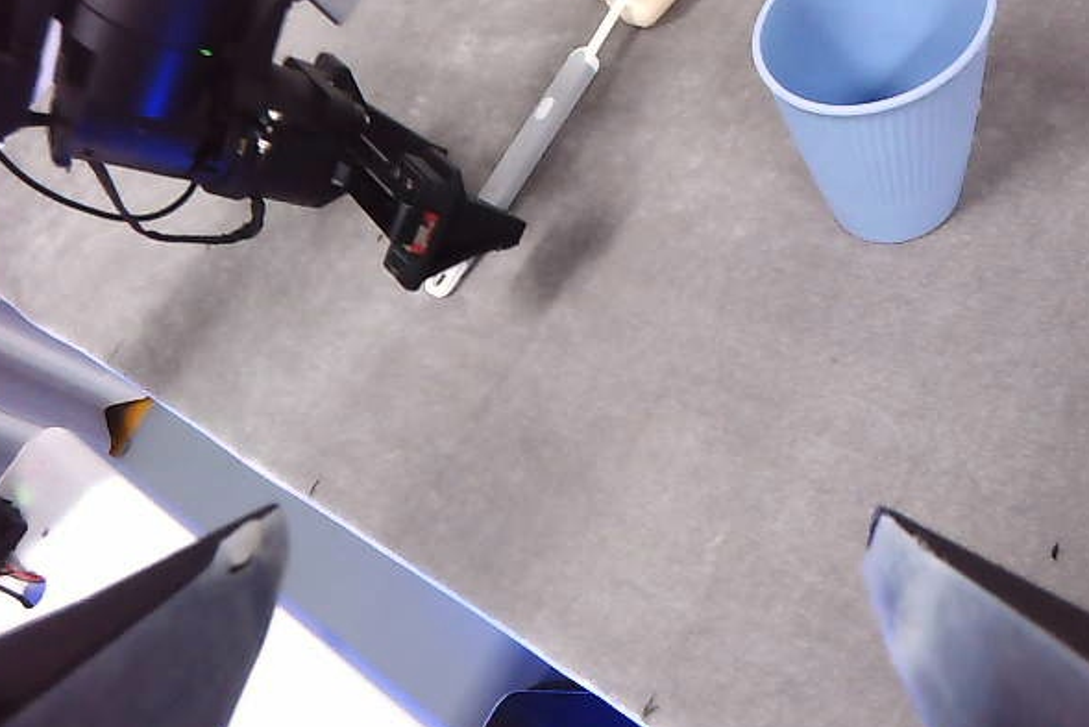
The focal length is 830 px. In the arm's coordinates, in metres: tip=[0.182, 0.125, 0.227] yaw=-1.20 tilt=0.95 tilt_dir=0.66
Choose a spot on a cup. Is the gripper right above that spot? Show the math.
Cup: at (869, 39)
Where the gripper would land: (787, 712)
Gap right in the picture ~ 0.073 m
Gap up in the picture ~ 0.248 m
Picture right, in the arm's axes = (cos(yaw), sin(yaw)) = (cos(-1.20), sin(-1.20)) = (0.362, -0.932)
Picture up, in the arm's axes = (-sin(yaw), cos(yaw)) = (0.932, 0.362)
Move = gap right * picture right + gap up * picture up = 0.073 * (0.362, -0.932) + 0.248 * (0.932, 0.362) = (0.258, 0.022) m
New position = tip + move = (0.182, 0.125) + (0.258, 0.022) = (0.440, 0.147) m
Length of the move = sqrt(0.258**2 + 0.022**2) = 0.259 m
Lined up (within 0.02 m)? 0.259 >= 0.02, so no
